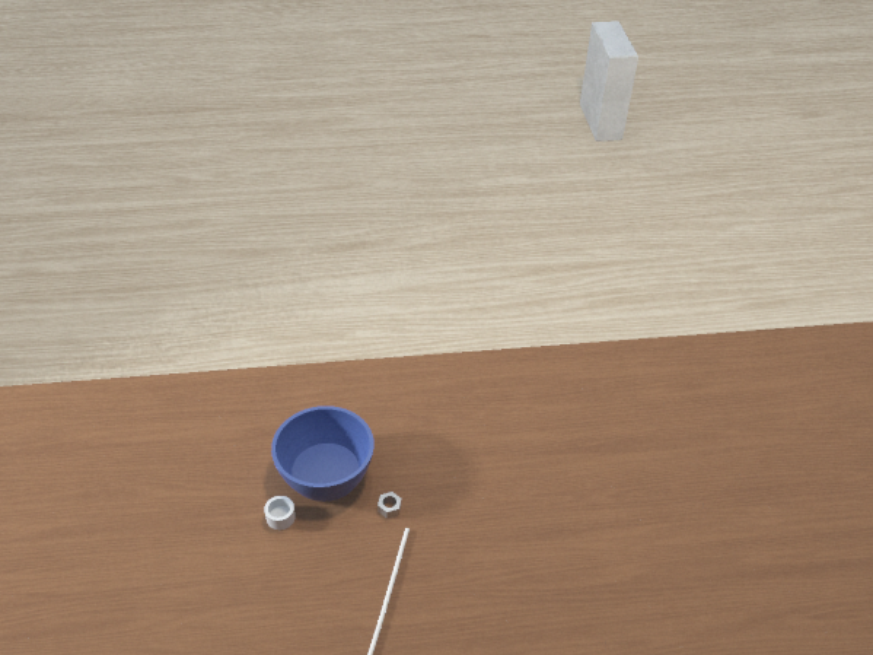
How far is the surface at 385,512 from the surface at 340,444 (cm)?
12 centimeters.
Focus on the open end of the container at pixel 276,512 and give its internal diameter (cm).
3 centimeters.
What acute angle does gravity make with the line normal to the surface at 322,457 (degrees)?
0 deg.
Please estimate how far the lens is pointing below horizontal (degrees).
45 deg.
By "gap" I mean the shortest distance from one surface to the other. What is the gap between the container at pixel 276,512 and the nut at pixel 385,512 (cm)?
10 centimeters.
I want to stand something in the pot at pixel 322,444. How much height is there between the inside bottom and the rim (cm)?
5 centimeters.
